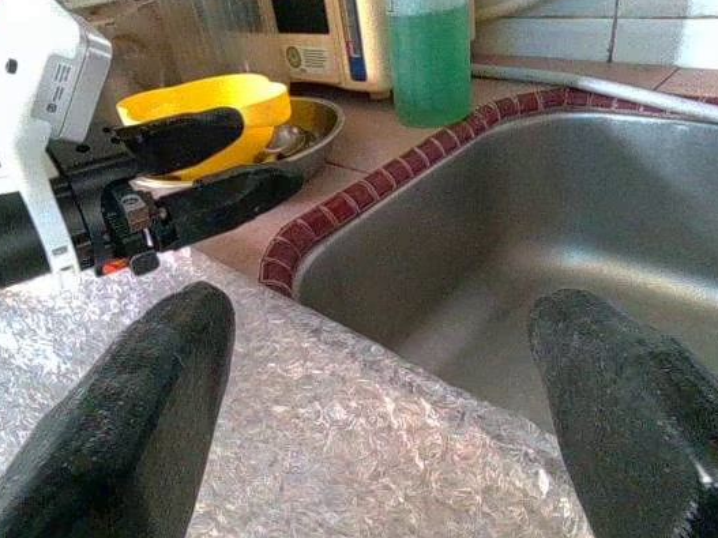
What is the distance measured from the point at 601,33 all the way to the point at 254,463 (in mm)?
479

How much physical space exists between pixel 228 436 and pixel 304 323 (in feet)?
0.195

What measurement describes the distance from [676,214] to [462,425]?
13.37 inches

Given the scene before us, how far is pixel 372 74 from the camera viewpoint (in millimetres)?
441

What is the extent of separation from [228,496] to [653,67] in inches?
18.74

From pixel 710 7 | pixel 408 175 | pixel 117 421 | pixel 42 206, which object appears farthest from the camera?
pixel 710 7

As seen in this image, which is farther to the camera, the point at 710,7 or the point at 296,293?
the point at 710,7

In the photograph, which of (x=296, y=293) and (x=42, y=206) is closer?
(x=42, y=206)

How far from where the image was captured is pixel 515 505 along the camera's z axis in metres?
0.145

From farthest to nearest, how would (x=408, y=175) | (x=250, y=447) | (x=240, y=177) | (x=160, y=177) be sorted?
(x=408, y=175), (x=160, y=177), (x=240, y=177), (x=250, y=447)

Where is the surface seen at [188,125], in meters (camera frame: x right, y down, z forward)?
(-0.086, -0.072, 0.270)

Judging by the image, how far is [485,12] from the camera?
0.533 m

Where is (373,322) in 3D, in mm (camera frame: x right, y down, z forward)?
(10, 37, 385)

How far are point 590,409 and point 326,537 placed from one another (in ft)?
0.304

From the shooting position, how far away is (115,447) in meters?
0.059

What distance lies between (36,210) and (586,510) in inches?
8.00

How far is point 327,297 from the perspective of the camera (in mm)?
337

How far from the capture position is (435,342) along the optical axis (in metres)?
0.430

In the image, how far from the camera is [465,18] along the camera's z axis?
1.291 ft

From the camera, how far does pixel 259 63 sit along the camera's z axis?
19.48 inches

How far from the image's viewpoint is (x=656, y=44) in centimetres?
45.9

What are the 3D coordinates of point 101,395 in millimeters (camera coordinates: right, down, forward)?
(-31, 15, 64)

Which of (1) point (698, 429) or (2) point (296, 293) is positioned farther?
(2) point (296, 293)
